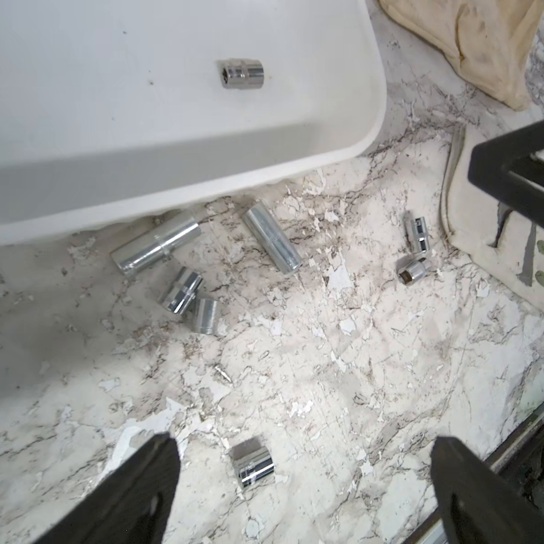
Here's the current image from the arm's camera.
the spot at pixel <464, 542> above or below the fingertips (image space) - Below.
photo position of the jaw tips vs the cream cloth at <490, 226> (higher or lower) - Lower.
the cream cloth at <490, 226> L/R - Right.
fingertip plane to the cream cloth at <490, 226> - 0.266 meters.
